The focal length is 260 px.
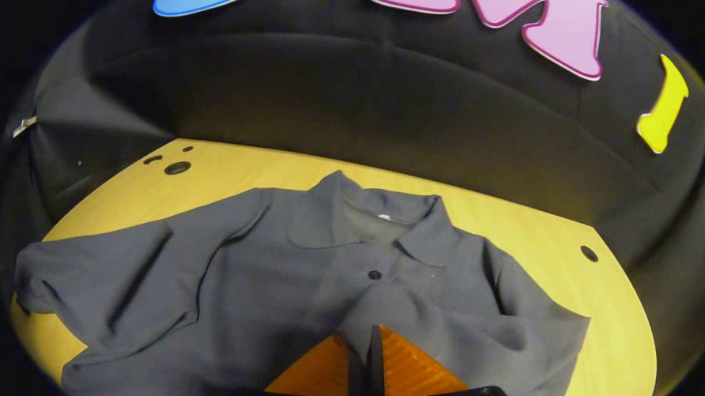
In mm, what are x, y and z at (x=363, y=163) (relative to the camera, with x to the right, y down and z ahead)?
(21, -74, 469)

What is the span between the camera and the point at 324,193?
36.2cm

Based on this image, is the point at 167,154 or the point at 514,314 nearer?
the point at 514,314

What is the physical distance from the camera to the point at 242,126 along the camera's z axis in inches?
17.16

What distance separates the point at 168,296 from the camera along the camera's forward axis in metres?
0.170

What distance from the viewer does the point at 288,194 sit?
1.190 feet

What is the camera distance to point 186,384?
0.365ft

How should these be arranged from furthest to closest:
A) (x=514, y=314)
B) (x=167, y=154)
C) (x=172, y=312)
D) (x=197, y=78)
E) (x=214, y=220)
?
(x=167, y=154) > (x=197, y=78) > (x=214, y=220) > (x=514, y=314) > (x=172, y=312)

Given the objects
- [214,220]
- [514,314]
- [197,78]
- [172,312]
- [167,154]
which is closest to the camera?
[172,312]

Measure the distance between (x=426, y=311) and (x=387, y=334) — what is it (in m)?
0.109

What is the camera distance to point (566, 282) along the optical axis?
0.274m

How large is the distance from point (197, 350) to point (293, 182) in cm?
30.6

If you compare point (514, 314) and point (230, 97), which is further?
point (230, 97)

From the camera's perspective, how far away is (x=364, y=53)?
0.301 m

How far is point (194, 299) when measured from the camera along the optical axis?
0.585 feet

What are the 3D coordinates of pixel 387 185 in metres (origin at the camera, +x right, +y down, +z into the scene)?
(0.060, -0.025, 0.429)

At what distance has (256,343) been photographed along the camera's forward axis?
165mm

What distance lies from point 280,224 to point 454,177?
1.075 feet

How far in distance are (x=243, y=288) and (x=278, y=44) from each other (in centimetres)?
36.7

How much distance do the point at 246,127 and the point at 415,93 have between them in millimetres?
307

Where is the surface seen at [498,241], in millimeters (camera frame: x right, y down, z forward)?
(228, 72, 344)

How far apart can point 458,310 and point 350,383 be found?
18.7 centimetres

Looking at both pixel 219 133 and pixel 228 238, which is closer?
pixel 228 238
